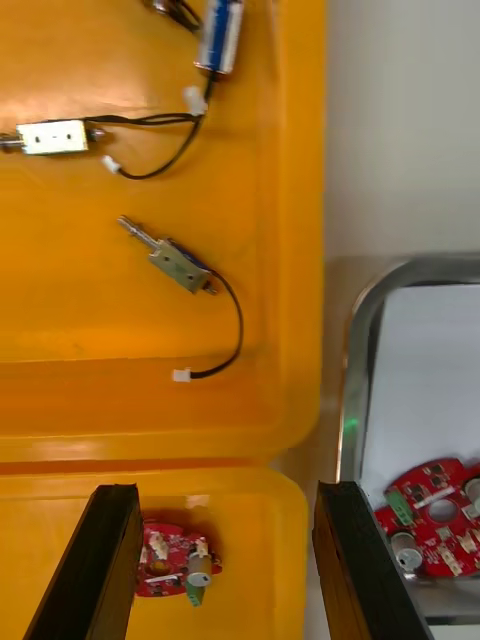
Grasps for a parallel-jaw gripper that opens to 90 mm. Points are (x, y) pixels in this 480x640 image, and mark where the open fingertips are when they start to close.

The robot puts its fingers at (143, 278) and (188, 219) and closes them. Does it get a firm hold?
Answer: Yes

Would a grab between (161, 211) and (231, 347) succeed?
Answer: No

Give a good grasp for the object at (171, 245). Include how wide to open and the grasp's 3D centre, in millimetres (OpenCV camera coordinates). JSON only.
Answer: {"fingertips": [[155, 291], [202, 225]], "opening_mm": 44, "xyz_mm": [-28, -27, 209]}

